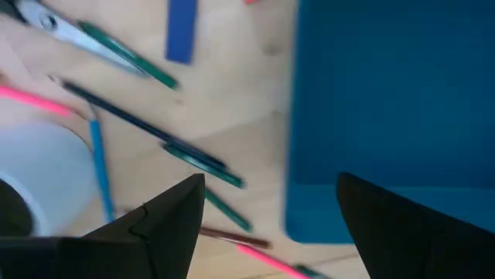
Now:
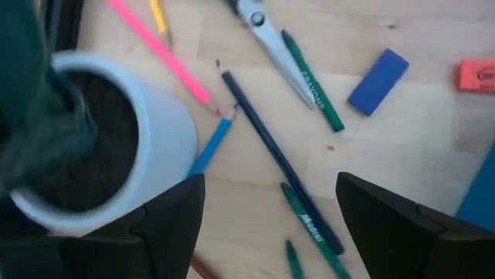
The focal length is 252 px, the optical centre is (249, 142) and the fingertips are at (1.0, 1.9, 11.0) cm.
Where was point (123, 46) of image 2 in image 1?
out of view
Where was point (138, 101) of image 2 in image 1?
out of view
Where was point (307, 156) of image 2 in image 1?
[166, 114]
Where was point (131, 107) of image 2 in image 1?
out of view
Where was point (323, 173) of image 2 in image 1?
[186, 122]
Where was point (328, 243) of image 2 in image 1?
[213, 168]
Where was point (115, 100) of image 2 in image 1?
out of view
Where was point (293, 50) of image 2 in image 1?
[96, 36]
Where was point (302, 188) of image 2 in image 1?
[177, 138]
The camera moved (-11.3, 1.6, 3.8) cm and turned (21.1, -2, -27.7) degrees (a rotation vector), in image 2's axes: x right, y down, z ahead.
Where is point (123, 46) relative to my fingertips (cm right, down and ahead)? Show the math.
Same point in image 1: out of view, so can't triangulate
Depth ~ 21.9 cm
Right of the camera ~ -11.1 cm
Down from the camera ~ -8.4 cm
From the fingertips = (right, down, depth) - fingertips = (-11.1, -8.4, 21.9) - (1.0, 1.9, 11.0) = (-12.1, -10.3, 10.9) cm
Between the fingers? no
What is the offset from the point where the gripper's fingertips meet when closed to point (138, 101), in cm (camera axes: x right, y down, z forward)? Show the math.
Same point in image 1: out of view, so can't triangulate
Depth ~ 13.7 cm
Right of the camera = (x - centre x) * depth / focal length = (138 - 249) * 13.7 / 252 = -6.0 cm
Down from the camera = (y - centre y) * depth / focal length = (101 - 142) * 13.7 / 252 = -2.2 cm
From the fingertips = (right, down, depth) - fingertips = (-6.0, -2.2, 13.7) - (1.0, 1.9, 11.0) = (-7.0, -4.1, 2.7) cm
Between the fingers? no
